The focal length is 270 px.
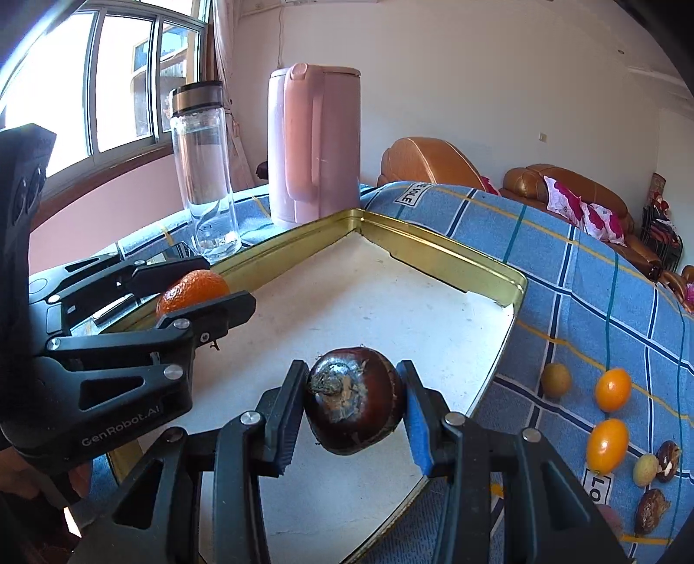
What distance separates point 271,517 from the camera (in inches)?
3.67

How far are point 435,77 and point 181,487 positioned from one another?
2.618m

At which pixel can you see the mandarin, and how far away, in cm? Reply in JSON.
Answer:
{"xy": [193, 291], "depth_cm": 12.1}

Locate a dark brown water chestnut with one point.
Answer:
[354,406]

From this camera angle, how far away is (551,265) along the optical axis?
252mm

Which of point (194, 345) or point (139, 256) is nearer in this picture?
point (194, 345)

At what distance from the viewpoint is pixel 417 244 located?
25.4 centimetres

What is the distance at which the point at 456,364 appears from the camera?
17.5 centimetres

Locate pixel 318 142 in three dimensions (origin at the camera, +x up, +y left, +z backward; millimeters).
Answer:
(179, 36, -267)

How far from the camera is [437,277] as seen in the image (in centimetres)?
25.3

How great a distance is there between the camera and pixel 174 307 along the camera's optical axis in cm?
11.6

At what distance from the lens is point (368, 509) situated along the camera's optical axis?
100mm

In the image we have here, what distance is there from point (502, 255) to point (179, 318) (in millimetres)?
320

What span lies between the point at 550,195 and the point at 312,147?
2.355 metres

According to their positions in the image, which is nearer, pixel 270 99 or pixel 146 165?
pixel 270 99

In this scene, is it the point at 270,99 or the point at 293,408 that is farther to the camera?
the point at 270,99

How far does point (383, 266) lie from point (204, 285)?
0.183 m

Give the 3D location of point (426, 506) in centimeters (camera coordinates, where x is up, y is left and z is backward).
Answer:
(-10.9, -4.0, -10.5)

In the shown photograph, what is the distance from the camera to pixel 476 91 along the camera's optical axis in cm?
163.2
